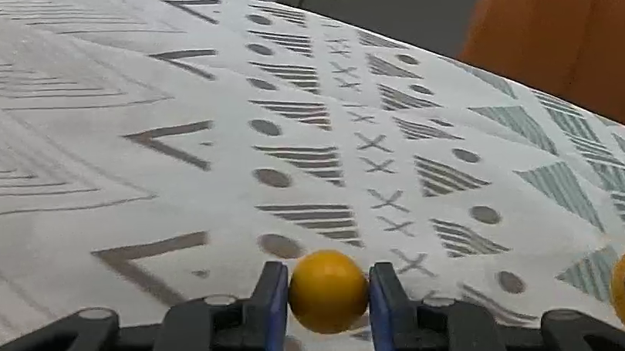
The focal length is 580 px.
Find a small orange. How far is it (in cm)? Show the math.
Position in the image: (326, 285)
Edge pixels: (328, 250), (328, 333)
Size in pixels = 333 − 250 = 83 px
Actual size ≈ 2.1 cm
Depth = focal length × actual size ÷ size in pixels = 580 × 2.1 ÷ 83 = 14.7 cm
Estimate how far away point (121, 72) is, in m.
0.312
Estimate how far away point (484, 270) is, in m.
0.281
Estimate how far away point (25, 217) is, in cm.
20.3
